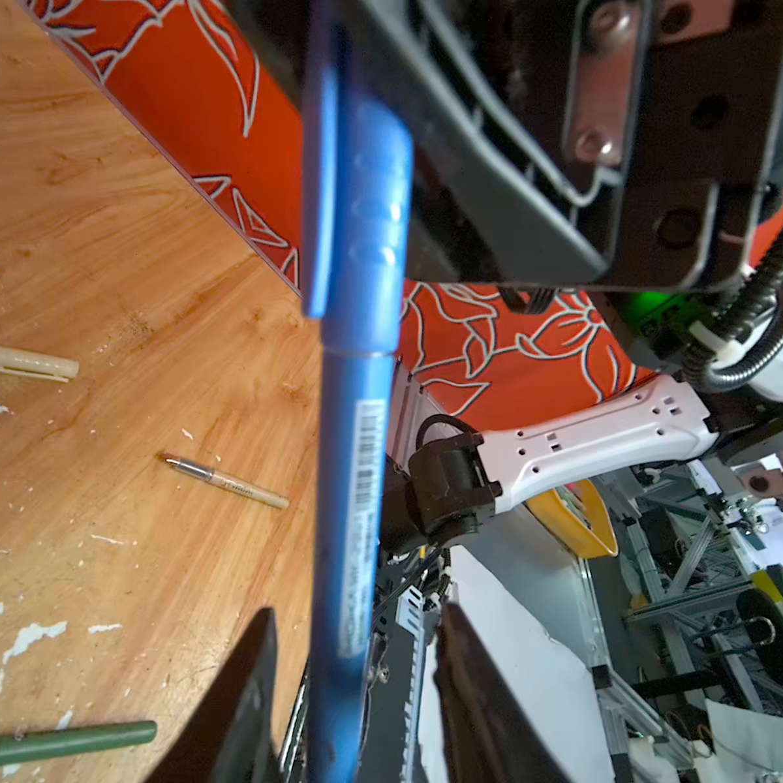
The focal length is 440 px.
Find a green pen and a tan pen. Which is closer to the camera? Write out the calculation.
Green pen: pixel (0, 752), depth ≈ 21.2 cm
Tan pen: pixel (183, 466), depth ≈ 35.8 cm
Comparison: 21.2 < 35.8
Answer: green pen
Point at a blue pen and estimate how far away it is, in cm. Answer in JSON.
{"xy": [357, 142], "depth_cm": 6.1}
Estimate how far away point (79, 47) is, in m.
0.603
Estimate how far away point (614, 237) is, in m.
0.093
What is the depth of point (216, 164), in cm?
64.5
